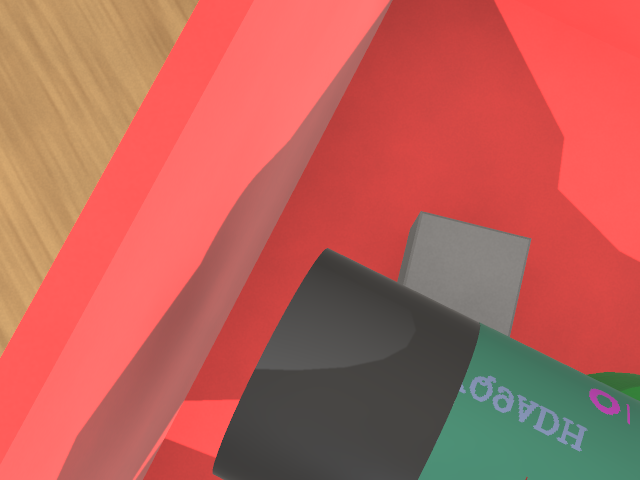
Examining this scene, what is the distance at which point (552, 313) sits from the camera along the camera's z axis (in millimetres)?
307

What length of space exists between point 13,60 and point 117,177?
8.03 inches

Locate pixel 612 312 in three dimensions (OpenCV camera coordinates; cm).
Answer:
(10.0, 2.5, 30.7)

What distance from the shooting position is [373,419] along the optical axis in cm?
18.5

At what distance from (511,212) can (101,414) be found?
0.173 metres

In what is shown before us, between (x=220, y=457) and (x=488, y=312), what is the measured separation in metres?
0.108

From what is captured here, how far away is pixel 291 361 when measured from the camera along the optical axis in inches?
7.37

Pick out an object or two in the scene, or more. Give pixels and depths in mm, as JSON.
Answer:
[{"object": "cube", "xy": [466, 268], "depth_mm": 274}]

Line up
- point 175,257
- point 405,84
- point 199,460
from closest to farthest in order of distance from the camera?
point 175,257, point 199,460, point 405,84

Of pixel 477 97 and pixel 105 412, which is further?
pixel 477 97

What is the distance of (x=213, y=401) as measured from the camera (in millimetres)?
302

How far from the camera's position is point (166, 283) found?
18.7 cm

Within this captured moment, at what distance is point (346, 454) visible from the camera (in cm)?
18.6

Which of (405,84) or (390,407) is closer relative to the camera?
(390,407)

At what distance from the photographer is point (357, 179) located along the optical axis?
1.029 feet

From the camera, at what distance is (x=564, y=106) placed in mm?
318

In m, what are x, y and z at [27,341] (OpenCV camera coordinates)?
(-0.045, 0.016, 0.139)

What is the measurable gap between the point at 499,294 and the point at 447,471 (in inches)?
3.90
